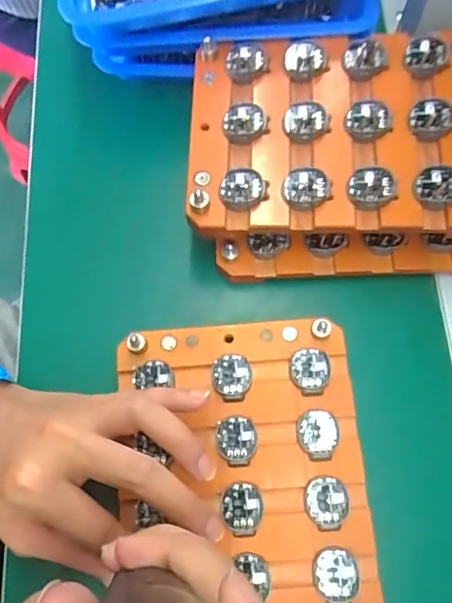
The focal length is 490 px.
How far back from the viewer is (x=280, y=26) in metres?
0.352

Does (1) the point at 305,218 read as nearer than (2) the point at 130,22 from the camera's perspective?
Yes

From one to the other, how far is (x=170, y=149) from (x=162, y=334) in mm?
222

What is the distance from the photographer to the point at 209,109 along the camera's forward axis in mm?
341

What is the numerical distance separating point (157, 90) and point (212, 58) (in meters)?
0.094

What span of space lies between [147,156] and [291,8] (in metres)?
0.193

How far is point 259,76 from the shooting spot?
34.8cm

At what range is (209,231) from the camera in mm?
315

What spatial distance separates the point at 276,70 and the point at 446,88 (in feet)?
0.367

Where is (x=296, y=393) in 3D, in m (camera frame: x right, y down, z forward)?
(0.044, 0.058, 0.305)

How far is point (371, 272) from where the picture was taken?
34.0cm

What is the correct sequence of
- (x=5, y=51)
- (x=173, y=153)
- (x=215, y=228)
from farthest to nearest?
(x=5, y=51) > (x=173, y=153) > (x=215, y=228)

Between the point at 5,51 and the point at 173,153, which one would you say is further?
the point at 5,51

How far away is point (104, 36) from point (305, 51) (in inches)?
5.77

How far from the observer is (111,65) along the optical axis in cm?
40.1

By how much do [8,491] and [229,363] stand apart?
0.145 m

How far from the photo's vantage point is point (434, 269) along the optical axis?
34.3 centimetres

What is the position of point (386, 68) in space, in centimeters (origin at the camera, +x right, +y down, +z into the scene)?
(10.5, -15.3, 34.0)

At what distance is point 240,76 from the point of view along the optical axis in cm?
35.0

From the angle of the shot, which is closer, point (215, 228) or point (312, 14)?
point (215, 228)

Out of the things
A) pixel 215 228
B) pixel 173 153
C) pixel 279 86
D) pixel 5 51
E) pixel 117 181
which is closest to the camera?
pixel 215 228

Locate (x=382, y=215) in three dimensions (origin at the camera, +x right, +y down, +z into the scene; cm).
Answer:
(9.4, -5.1, 30.3)

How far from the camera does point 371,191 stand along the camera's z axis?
30.6 centimetres
